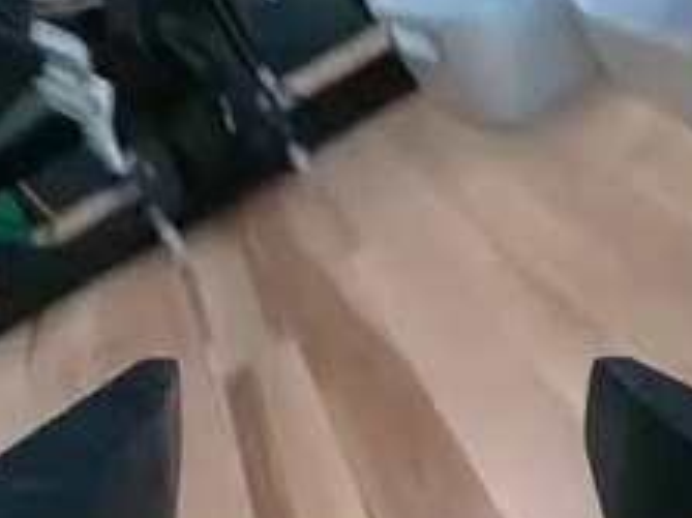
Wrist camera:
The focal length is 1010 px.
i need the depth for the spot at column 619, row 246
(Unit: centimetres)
around 45.3 centimetres
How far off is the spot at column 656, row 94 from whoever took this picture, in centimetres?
around 52.3 centimetres
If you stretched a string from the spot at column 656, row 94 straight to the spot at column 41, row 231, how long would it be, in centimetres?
around 56.5 centimetres
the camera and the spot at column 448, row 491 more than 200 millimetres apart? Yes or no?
yes
